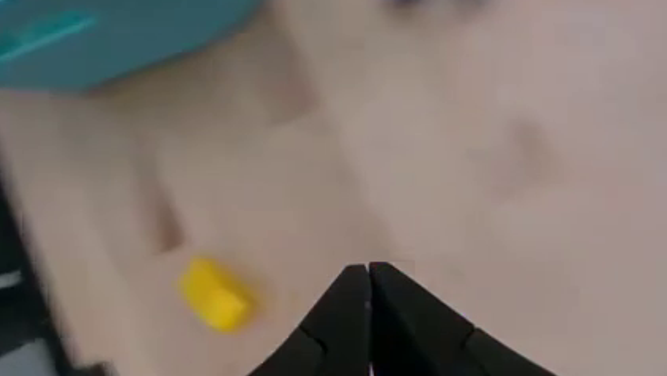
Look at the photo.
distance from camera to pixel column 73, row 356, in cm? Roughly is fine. Maybe 28 cm.
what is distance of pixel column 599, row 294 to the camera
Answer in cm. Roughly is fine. It's roughly 22 cm from the lens.
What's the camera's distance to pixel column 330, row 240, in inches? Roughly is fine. Maybe 10 in.
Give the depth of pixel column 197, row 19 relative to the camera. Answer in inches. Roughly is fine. Around 9 in.
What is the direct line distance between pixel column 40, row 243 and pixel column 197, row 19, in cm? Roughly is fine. Around 16 cm.
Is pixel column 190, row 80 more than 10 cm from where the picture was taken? Yes
